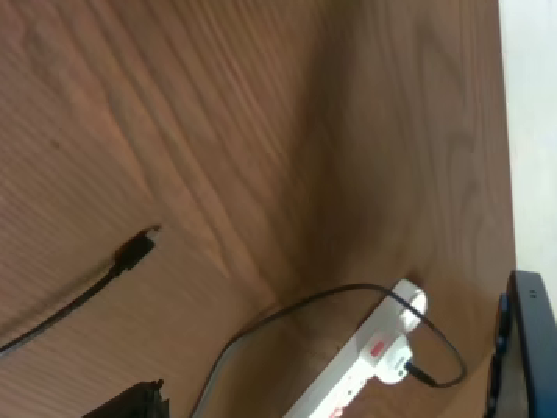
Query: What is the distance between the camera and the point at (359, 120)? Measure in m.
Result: 0.407 m
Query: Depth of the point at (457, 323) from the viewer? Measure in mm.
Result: 724 mm
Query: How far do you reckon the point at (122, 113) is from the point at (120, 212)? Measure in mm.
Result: 59 mm
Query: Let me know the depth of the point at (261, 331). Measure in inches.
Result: 17.3 in
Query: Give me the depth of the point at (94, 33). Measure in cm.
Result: 26.5 cm
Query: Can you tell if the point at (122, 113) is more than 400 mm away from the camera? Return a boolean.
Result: False
